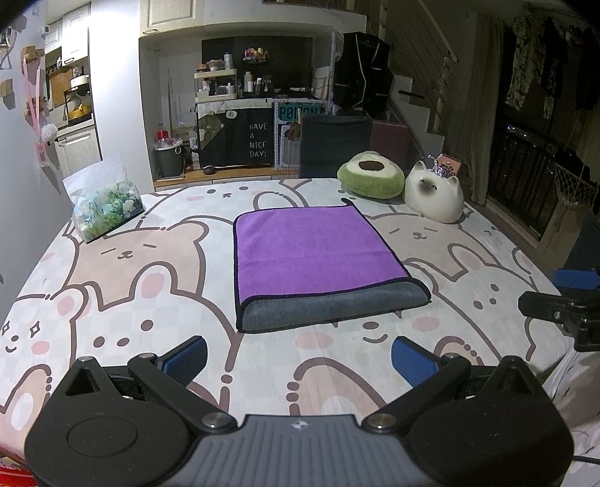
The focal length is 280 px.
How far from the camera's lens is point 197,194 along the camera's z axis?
68.3 cm

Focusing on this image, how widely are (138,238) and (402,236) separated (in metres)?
0.564

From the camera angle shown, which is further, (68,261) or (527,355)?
(68,261)

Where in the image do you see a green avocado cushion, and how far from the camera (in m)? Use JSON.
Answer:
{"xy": [371, 180], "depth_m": 0.642}

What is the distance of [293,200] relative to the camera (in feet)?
2.176

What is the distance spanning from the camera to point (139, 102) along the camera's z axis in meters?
1.533

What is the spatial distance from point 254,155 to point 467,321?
83.78 inches

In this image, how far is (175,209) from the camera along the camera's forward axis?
24.36 inches

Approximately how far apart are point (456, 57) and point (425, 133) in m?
0.865

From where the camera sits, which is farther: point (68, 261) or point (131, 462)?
point (68, 261)

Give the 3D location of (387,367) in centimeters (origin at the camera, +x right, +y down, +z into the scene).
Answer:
(11.2, 11.9, 32.9)

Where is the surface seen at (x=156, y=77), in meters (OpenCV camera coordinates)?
(-1.202, -1.665, 1.712)

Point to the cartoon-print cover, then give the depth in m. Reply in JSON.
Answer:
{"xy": [150, 285], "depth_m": 0.421}

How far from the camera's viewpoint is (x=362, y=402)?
0.292 metres

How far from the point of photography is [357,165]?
0.671 m

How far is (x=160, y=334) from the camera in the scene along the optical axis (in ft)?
1.146

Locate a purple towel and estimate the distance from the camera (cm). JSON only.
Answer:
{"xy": [315, 251], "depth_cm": 50.0}

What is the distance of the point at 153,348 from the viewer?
1.082 ft

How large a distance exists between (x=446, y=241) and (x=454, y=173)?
0.646ft

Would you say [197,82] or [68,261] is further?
[197,82]
